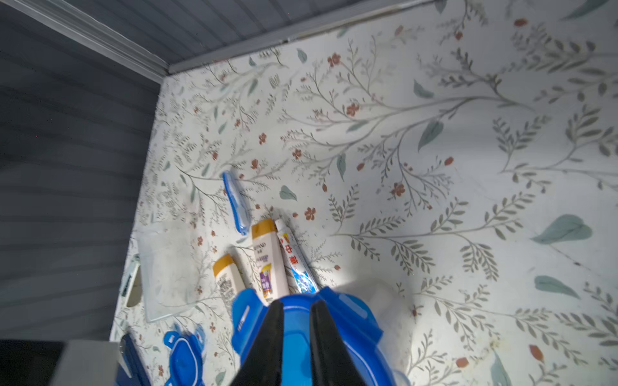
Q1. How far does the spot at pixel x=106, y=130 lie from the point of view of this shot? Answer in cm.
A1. 53.7 centimetres, roughly.

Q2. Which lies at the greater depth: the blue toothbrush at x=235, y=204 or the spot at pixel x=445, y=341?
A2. The blue toothbrush at x=235, y=204 is the more distant one.

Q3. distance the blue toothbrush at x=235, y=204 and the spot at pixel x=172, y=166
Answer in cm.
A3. I'd say 24.8 centimetres.

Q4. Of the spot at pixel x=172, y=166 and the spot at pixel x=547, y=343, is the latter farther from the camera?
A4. No

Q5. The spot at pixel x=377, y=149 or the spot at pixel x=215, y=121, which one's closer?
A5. the spot at pixel x=377, y=149

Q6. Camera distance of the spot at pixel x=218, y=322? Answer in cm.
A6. 34.9 centimetres from the camera.

